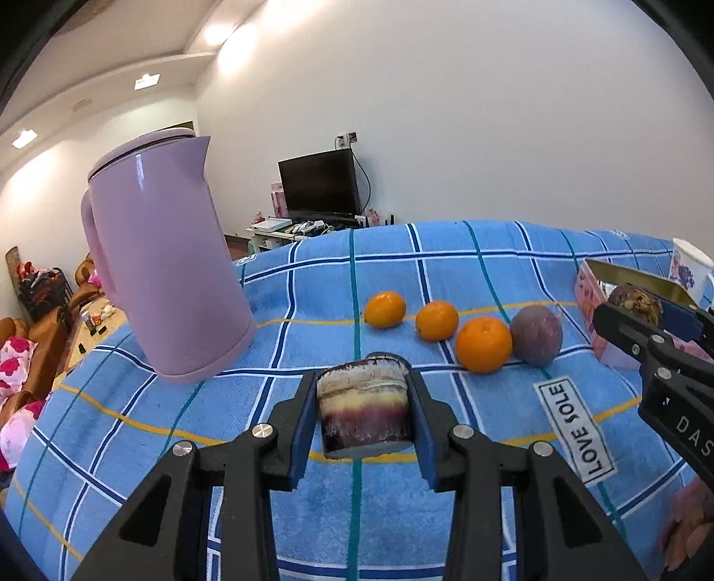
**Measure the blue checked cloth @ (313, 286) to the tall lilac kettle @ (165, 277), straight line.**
approximately 16.8 centimetres

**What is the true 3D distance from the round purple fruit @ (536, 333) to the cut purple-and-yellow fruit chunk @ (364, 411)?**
approximately 16.4 centimetres

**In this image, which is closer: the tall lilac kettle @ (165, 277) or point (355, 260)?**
the tall lilac kettle @ (165, 277)

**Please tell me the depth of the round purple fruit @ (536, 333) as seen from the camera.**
approximately 18.0 centimetres

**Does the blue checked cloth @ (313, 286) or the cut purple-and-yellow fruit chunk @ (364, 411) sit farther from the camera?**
the blue checked cloth

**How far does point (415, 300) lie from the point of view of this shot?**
approximately 29.8 centimetres

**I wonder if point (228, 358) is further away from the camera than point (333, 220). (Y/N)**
N

